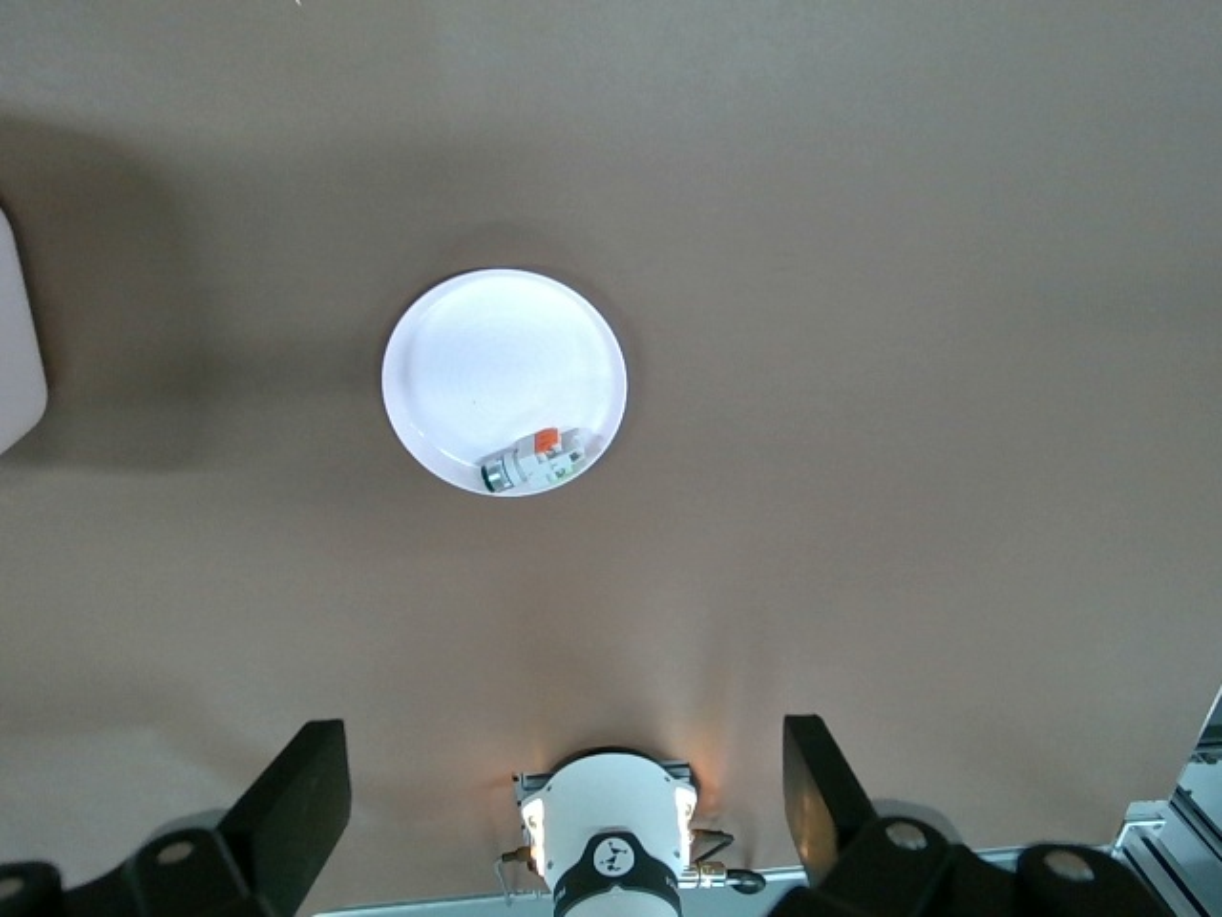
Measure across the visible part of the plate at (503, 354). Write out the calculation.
Actual size ≈ 18.3 cm
Edge pixels: (382, 382), (625, 382)
Apparent size = 625 − 382 = 243 px
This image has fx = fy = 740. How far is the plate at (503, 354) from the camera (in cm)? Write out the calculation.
Depth = focal length × actual size / apparent size = 740 × 18.3 / 243 = 55.7 cm
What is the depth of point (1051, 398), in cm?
62.2
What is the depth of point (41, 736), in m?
0.71
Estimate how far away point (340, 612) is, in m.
0.67
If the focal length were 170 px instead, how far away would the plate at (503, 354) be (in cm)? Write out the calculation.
Depth = focal length × actual size / apparent size = 170 × 18.3 / 243 = 12.8 cm
